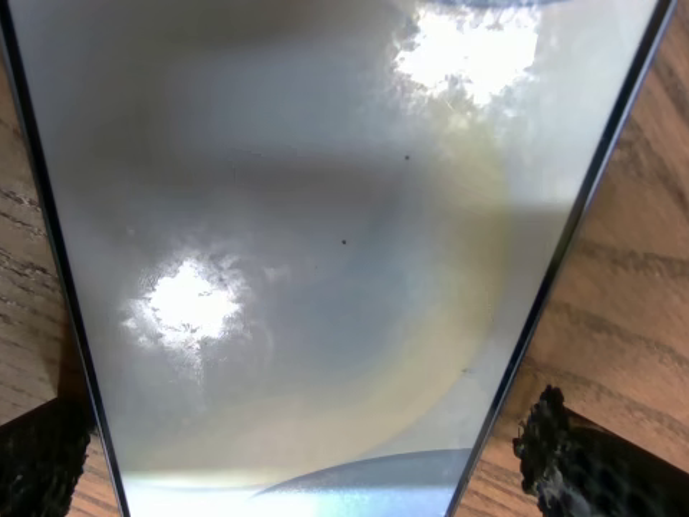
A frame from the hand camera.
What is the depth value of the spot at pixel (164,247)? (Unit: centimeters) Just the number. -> 7.4
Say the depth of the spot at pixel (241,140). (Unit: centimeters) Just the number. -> 6.7
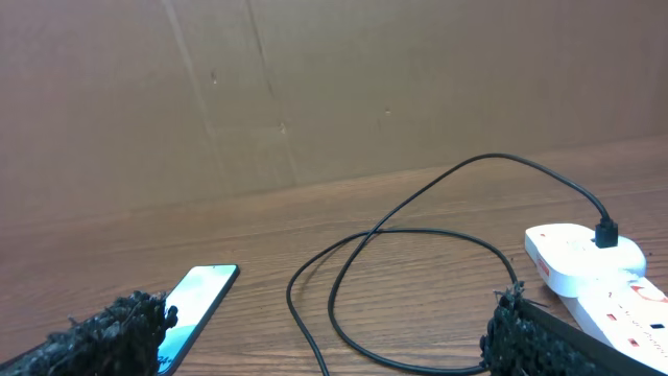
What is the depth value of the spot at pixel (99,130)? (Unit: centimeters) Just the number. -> 67.4
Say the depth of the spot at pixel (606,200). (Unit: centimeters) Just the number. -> 41.9
